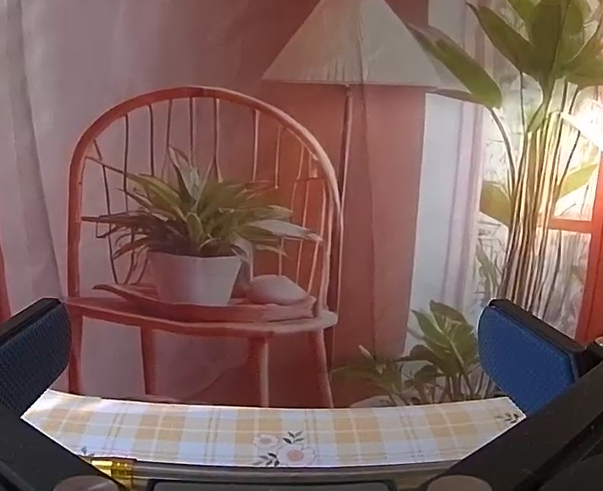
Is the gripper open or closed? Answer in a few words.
It is open

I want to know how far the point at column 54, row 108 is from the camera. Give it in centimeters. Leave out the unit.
83.0

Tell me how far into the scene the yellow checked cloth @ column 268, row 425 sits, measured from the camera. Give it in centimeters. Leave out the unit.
66.3

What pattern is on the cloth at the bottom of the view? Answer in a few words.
Yellow and white checks with flowers

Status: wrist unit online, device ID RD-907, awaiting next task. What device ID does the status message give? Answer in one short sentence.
The device ID is RD-907.

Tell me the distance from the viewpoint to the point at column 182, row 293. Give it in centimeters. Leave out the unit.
94.8

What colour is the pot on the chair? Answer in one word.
White

